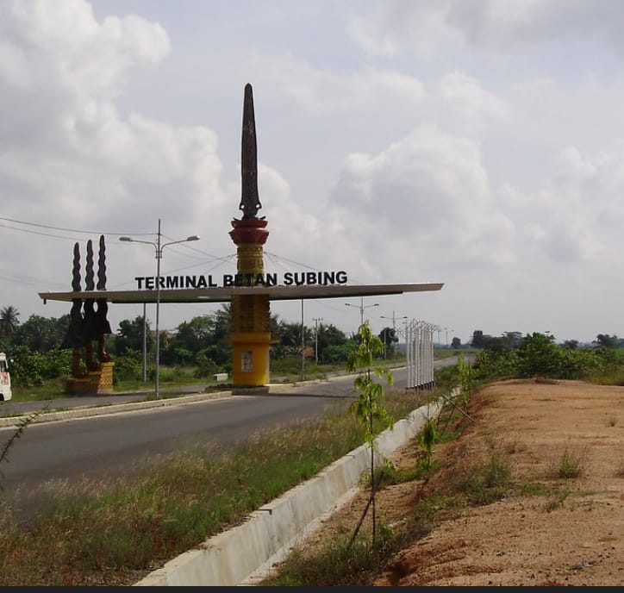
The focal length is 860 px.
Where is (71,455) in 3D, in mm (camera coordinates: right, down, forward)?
(-4802, 3181, 17203)

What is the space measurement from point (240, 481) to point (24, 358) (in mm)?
55914

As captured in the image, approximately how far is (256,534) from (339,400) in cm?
2667

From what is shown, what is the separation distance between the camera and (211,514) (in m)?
10.0

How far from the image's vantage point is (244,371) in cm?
4853

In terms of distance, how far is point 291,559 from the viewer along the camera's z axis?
9.37m

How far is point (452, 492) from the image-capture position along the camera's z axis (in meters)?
12.2

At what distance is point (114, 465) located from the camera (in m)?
15.3

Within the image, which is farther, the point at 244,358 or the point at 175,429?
the point at 244,358

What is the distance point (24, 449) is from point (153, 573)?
11.7 m

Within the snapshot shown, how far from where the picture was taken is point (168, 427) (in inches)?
960

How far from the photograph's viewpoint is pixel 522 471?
13477 mm

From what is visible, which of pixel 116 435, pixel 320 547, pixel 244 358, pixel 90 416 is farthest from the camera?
pixel 244 358

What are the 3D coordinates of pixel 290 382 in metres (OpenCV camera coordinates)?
(-1.50, 6.09, 61.09)

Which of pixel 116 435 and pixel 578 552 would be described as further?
pixel 116 435

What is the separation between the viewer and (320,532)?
11984mm

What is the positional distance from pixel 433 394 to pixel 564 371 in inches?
685

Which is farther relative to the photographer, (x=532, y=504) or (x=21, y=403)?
(x=21, y=403)

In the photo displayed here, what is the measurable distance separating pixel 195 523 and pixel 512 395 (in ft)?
90.0

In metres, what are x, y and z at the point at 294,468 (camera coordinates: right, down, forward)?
(-0.29, 2.82, 14.09)

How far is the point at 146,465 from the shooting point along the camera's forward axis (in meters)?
14.3

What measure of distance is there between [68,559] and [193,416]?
21.8 meters

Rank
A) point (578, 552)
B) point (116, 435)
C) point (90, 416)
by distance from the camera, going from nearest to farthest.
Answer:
1. point (578, 552)
2. point (116, 435)
3. point (90, 416)
